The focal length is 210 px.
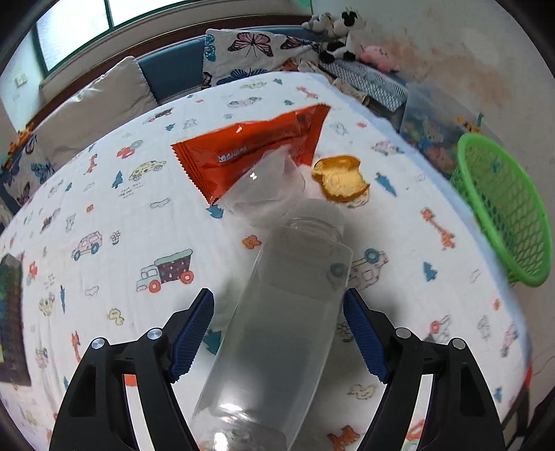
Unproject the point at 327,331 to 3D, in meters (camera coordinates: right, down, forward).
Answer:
(0.025, 0.047, 0.095)

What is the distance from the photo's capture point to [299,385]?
8.0 centimetres

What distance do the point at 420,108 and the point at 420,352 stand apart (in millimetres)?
840

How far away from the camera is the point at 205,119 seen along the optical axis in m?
0.26

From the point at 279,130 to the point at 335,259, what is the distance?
0.09m

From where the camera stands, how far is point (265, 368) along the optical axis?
8.4 cm

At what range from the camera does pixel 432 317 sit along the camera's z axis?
0.430 feet

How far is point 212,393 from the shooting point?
78mm

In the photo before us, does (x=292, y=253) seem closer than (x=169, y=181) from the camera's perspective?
Yes

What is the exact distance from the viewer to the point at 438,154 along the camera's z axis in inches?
22.48

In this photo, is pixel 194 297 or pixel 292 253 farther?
pixel 194 297

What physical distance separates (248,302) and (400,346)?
0.07 metres

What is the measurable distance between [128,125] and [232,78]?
2.269ft

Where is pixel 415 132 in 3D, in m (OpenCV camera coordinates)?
(0.536, -0.403, 0.627)

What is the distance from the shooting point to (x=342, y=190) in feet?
0.57

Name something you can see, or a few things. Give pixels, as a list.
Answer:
- green basket (503, 222)
- clear plastic bottle (284, 312)

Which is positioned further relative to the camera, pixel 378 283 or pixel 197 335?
pixel 378 283

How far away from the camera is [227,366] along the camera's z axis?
0.08 metres
